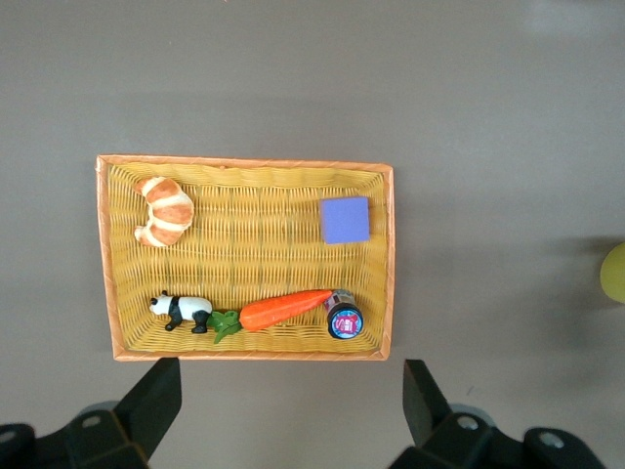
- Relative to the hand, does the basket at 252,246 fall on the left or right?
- Compared with the jaws, the basket at 252,246 is off to the left.
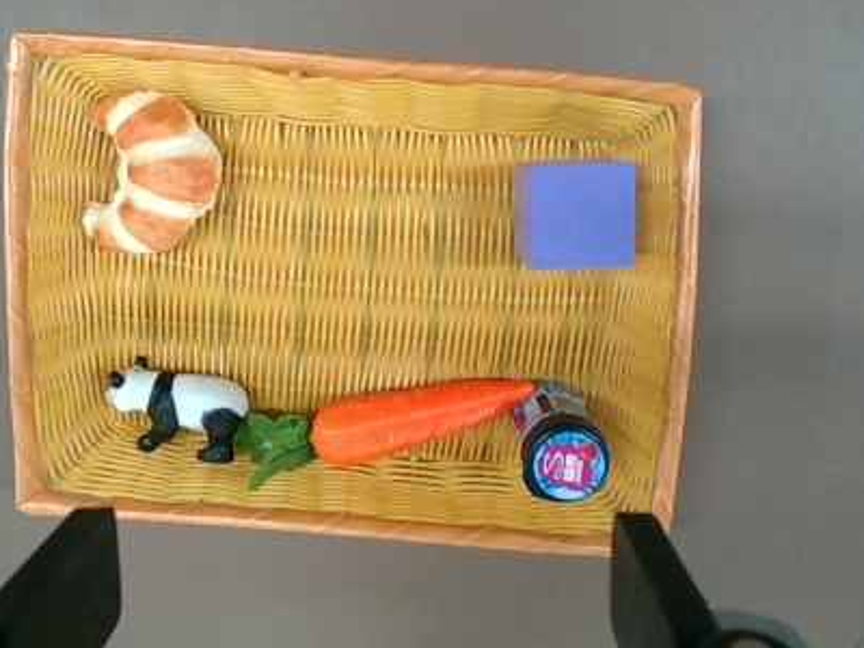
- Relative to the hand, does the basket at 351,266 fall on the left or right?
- Compared with the jaws, the basket at 351,266 is off to the left.
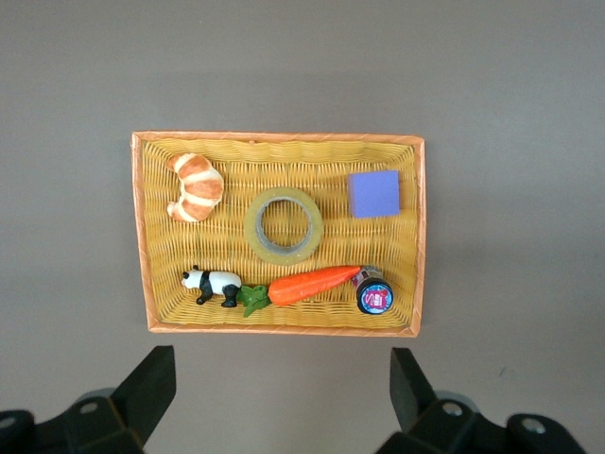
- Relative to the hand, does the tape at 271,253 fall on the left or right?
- Compared with the jaws, the tape at 271,253 is off to the left.
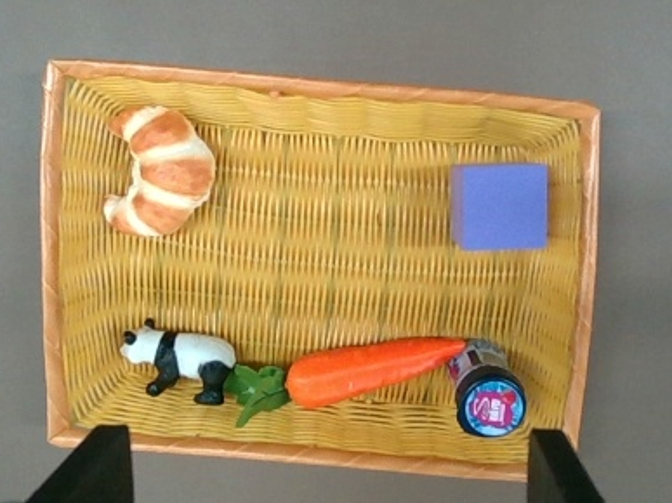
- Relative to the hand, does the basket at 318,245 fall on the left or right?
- Compared with the jaws, the basket at 318,245 is off to the left.
